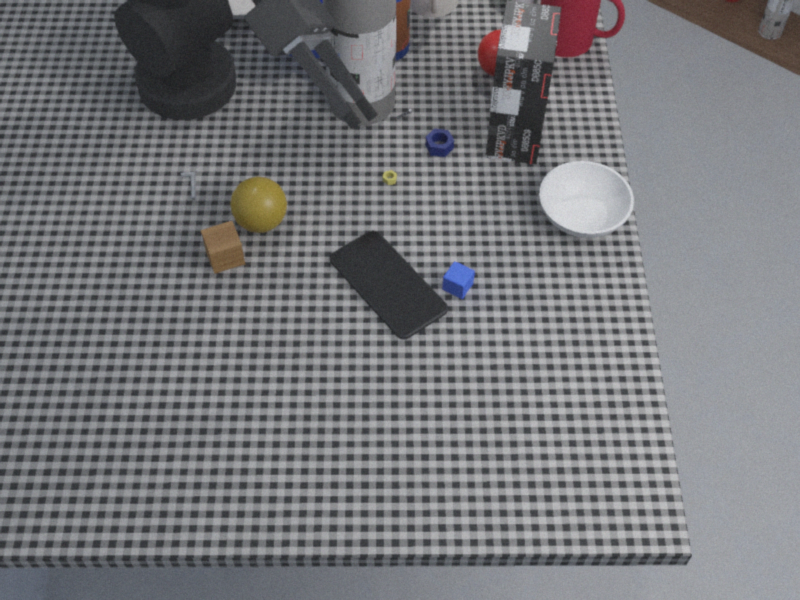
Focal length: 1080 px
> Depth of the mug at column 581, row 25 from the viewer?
Roughly 1.44 m
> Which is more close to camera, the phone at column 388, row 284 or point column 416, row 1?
The phone at column 388, row 284
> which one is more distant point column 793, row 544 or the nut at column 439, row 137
Point column 793, row 544
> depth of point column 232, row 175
Roughly 1.36 m
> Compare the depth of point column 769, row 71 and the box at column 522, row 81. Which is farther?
Point column 769, row 71
